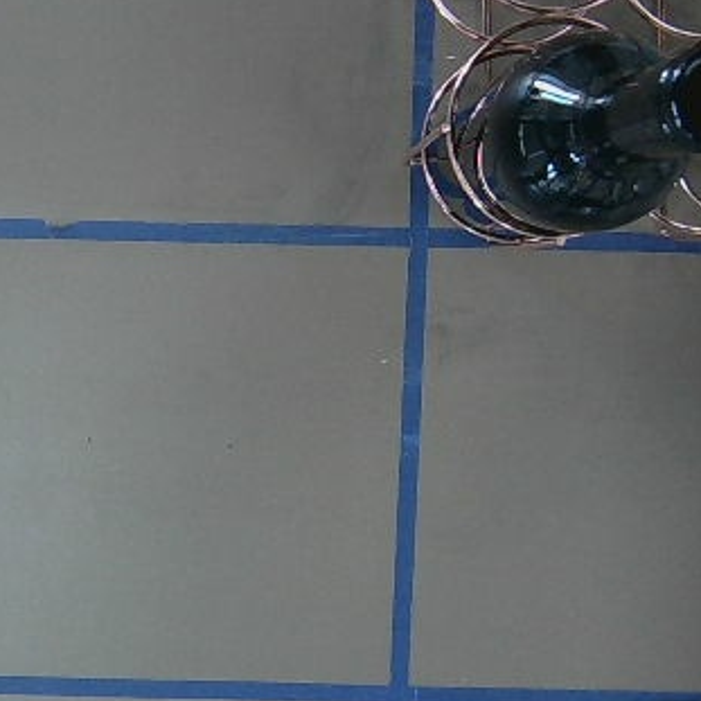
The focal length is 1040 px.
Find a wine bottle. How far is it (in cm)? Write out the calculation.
Pixel: (580, 143)
Endpoints: (549, 43), (671, 187)
Apparent span = sqrt((671 - 549)**2 + (187 - 43)**2) = 189 px
Actual span ~ 6.7 cm
Distance from the camera = focal length * actual span / apparent span = 1040 * 6.7 / 189 = 36.9 cm
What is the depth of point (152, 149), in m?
0.526
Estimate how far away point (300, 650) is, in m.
0.545
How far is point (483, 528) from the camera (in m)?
0.540
